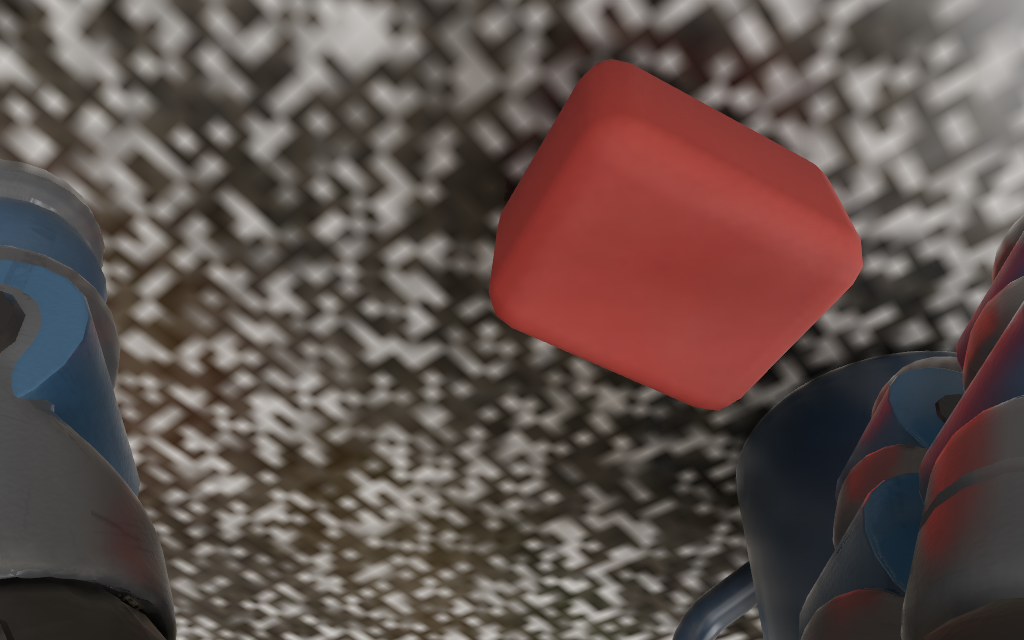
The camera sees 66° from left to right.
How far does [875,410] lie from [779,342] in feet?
0.10

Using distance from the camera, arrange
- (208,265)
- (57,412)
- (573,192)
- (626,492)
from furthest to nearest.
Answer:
1. (626,492)
2. (208,265)
3. (573,192)
4. (57,412)

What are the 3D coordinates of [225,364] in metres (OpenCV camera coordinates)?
(-0.079, 0.012, 0.219)

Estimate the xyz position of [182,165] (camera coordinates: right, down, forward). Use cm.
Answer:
(-7.6, -3.5, 18.1)

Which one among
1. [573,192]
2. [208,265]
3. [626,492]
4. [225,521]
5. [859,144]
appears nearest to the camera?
[573,192]

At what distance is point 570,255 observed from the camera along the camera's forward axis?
0.468ft

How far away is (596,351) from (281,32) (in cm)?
9.1

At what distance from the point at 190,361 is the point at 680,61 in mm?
151

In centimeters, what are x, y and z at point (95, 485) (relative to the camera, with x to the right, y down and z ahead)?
(-3.6, 1.4, 6.8)

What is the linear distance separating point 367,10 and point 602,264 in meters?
0.07

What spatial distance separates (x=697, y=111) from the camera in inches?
5.94

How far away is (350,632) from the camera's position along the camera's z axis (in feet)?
0.99

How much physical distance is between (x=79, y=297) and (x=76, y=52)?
0.365 ft

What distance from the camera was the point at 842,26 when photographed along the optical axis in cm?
15.4

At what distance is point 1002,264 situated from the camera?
0.10 meters

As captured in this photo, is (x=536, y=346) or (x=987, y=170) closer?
(x=987, y=170)

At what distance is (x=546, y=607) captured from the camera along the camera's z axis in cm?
28.4

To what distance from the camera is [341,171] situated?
0.18 m

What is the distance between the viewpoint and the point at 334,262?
196 mm

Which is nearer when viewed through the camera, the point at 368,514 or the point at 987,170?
the point at 987,170

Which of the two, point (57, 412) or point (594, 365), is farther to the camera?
point (594, 365)

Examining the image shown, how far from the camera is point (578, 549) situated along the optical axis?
0.859 feet
